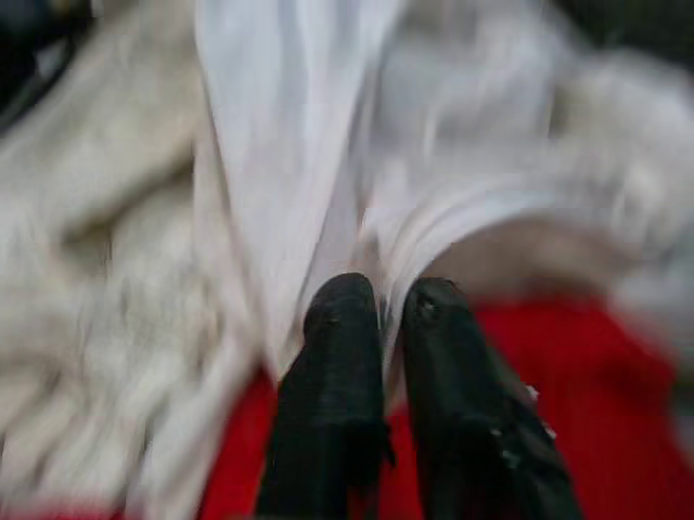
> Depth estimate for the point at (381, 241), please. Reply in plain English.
It's about 0.114m away.
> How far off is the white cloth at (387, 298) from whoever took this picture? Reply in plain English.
0.093m or so.
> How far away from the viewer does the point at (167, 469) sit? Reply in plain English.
0.180m.
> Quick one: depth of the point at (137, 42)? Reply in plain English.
Around 0.302m.
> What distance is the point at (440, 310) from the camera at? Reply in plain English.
I'd estimate 0.079m.
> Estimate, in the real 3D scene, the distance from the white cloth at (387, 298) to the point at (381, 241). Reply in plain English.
Straight line: 0.025m.
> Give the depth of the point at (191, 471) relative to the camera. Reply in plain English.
It's about 0.178m away.
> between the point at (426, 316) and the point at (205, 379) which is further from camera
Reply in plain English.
The point at (205, 379), it's more distant.
